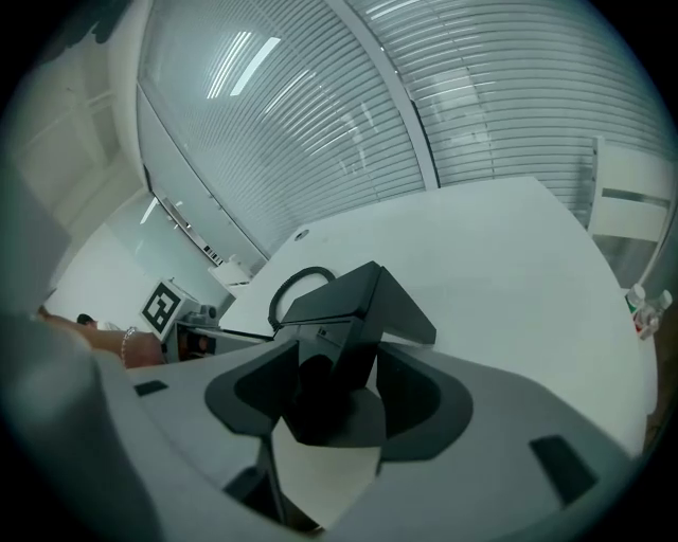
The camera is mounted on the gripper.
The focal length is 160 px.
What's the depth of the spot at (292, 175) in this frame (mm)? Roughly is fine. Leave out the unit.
553
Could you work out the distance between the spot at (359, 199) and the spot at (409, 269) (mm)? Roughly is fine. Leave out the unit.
376
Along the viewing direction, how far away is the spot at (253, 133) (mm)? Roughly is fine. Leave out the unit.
464
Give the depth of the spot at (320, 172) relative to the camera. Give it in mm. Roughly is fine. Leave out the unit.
505
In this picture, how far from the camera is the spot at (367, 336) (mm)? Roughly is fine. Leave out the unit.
87
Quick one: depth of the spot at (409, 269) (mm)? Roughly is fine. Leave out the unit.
240
